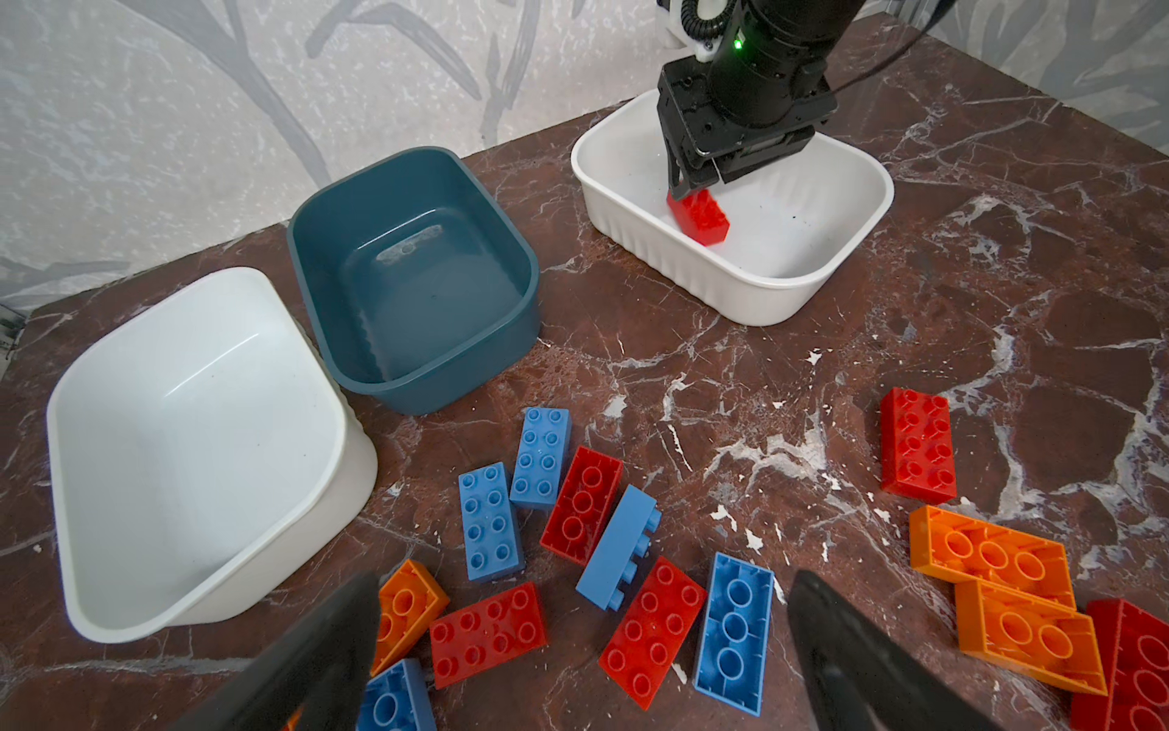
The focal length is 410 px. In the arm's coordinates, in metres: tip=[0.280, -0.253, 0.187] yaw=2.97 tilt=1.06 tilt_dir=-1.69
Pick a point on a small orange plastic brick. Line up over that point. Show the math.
Small orange plastic brick: pixel (1017, 630)
Going straight down, the gripper lands at: (609, 636)
Error right in the picture ≈ 0.207 m
Error up in the picture ≈ -0.003 m
Picture right, in the arm's axes = (cos(yaw), sin(yaw)) = (cos(2.97), sin(2.97)) = (-0.985, 0.171)
Picture up, in the arm's axes = (-sin(yaw), cos(yaw)) = (-0.171, -0.985)
Move = error right × picture right + error up × picture up = 0.207 × (-0.985, 0.171) + (-0.003) × (-0.171, -0.985) = (-0.203, 0.038) m
New position = tip + move = (0.280, -0.253) + (-0.203, 0.038) = (0.077, -0.215) m
Distance to move = √((-0.203)² + 0.038²) = 0.207 m
Lined up before moving (within 0.02 m)? 0.207 ≥ 0.02, so no
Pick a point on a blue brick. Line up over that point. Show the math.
Blue brick: pixel (610, 569)
Going straight down, the gripper lands at: (609, 636)
Error right in the picture ≈ 0.004 m
Error up in the picture ≈ 0.029 m
Picture right, in the arm's axes = (cos(yaw), sin(yaw)) = (cos(2.97), sin(2.97)) = (-0.985, 0.171)
Picture up, in the arm's axes = (-sin(yaw), cos(yaw)) = (-0.171, -0.985)
Move = error right × picture right + error up × picture up = 0.004 × (-0.985, 0.171) + 0.029 × (-0.171, -0.985) = (-0.009, -0.028) m
New position = tip + move = (0.280, -0.253) + (-0.009, -0.028) = (0.271, -0.281) m
Distance to move = √((-0.009)² + (-0.028)²) = 0.029 m
Lined up before moving (within 0.02 m)? 0.029 ≥ 0.02, so no
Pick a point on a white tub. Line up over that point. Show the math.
White tub: pixel (805, 206)
Going straight down, the gripper lands at: (609, 636)
Error right in the picture ≈ 0.197 m
Error up in the picture ≈ 0.309 m
Picture right, in the arm's axes = (cos(yaw), sin(yaw)) = (cos(2.97), sin(2.97)) = (-0.985, 0.171)
Picture up, in the arm's axes = (-sin(yaw), cos(yaw)) = (-0.171, -0.985)
Move = error right × picture right + error up × picture up = 0.197 × (-0.985, 0.171) + 0.309 × (-0.171, -0.985) = (-0.247, -0.271) m
New position = tip + move = (0.280, -0.253) + (-0.247, -0.271) = (0.033, -0.524) m
Distance to move = √((-0.247)² + (-0.271)²) = 0.367 m
Lined up before moving (within 0.02 m)? 0.367 ≥ 0.02, so no
